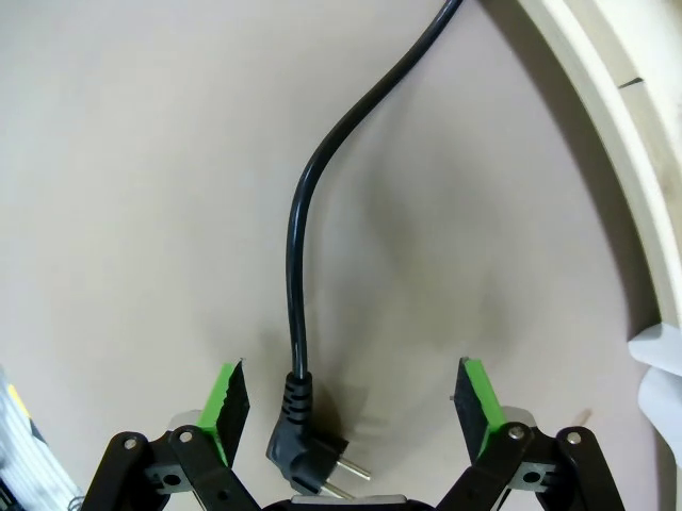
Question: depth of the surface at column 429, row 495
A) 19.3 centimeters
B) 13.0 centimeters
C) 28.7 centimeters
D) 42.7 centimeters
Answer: A

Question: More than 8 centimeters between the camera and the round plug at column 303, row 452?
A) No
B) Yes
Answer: B

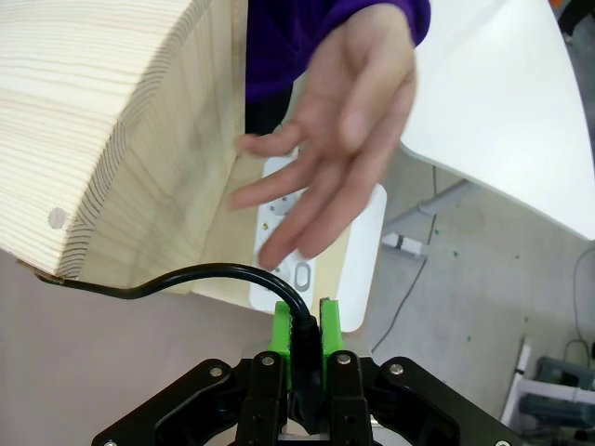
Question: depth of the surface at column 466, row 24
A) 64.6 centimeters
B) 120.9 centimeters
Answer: A

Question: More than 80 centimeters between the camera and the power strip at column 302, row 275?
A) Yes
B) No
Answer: B

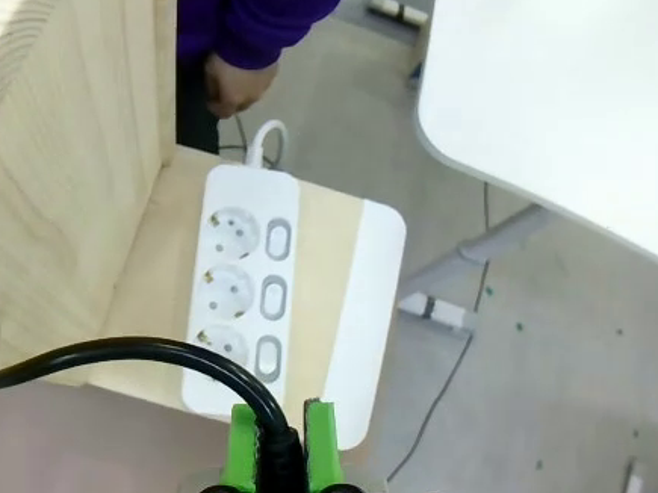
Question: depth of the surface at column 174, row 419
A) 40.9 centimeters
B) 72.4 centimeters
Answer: A

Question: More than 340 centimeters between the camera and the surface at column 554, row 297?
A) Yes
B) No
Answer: B

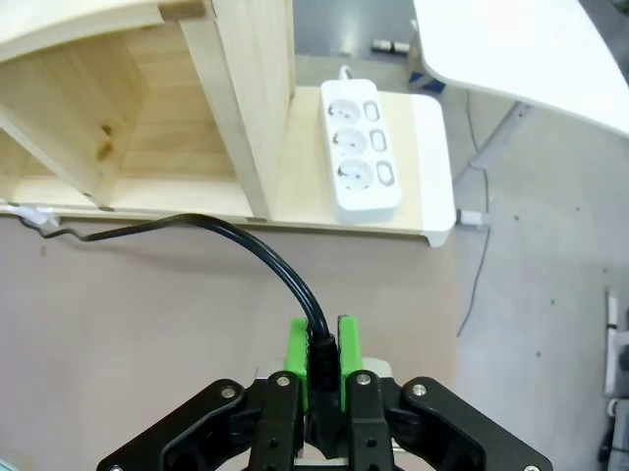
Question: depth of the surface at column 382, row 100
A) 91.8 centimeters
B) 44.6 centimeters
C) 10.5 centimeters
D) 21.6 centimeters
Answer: B

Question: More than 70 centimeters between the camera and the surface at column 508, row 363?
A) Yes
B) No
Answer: A

